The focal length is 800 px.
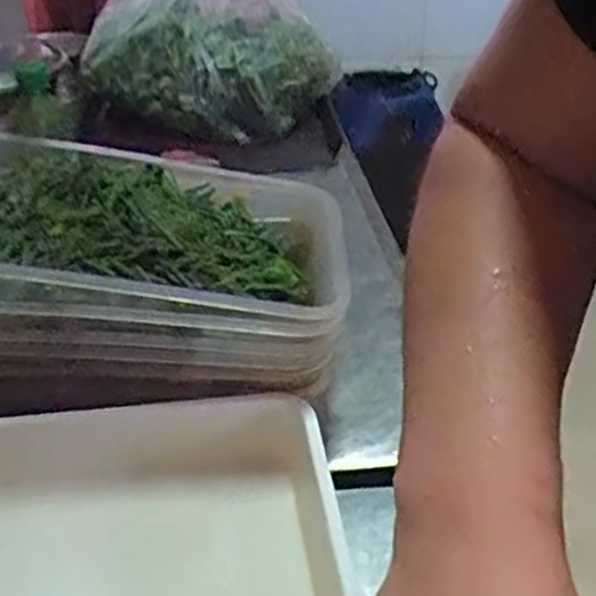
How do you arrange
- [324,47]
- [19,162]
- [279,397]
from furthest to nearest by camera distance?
[324,47] > [19,162] > [279,397]

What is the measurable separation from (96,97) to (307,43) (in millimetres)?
324

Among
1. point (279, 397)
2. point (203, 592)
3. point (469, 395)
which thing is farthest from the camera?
point (279, 397)

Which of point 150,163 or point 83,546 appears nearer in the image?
point 83,546

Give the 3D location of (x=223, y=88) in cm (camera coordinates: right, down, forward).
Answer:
(-10.3, -29.1, 112.4)

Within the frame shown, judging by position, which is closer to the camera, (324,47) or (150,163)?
(150,163)

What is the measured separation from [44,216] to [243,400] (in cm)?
20.3

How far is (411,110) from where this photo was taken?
209.6 cm

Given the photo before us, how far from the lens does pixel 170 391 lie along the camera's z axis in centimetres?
57.2

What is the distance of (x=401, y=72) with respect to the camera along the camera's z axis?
2081 mm

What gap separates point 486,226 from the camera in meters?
0.337

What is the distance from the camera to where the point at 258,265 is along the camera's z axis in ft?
2.068

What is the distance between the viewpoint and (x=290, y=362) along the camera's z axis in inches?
22.51

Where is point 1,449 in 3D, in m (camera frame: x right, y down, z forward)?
(-0.202, 0.103, 0.549)

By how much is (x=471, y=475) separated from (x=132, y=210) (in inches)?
16.02

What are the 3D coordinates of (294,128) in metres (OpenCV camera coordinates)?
(-0.004, -0.248, 1.183)

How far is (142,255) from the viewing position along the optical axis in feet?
1.919

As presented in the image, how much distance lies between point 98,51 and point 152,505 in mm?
779

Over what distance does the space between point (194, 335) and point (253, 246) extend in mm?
126

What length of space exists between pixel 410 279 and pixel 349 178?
71.1 cm

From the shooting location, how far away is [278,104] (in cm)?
113.3

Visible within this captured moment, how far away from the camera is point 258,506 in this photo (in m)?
0.559

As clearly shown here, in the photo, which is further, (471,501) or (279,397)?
(279,397)
